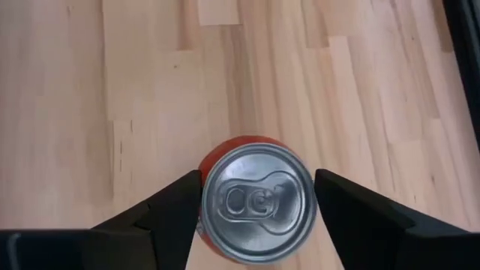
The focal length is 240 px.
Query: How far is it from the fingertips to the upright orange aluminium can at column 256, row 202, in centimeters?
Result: 1.1 centimeters.
